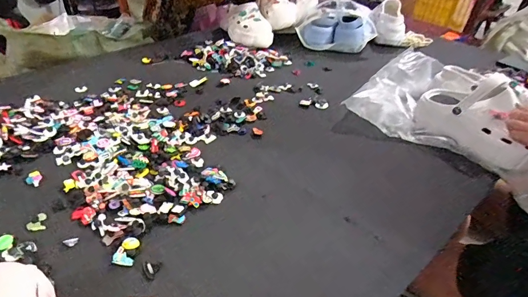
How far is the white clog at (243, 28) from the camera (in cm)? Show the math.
Opposite edges: (220, 26), (271, 26)
Physical size ~ 16.6 cm
Apparent size = 271 - 220 = 51 px
Focal length ~ 340 px
Depth = focal length * physical size / apparent size = 340 * 16.6 / 51 = 110.7 cm
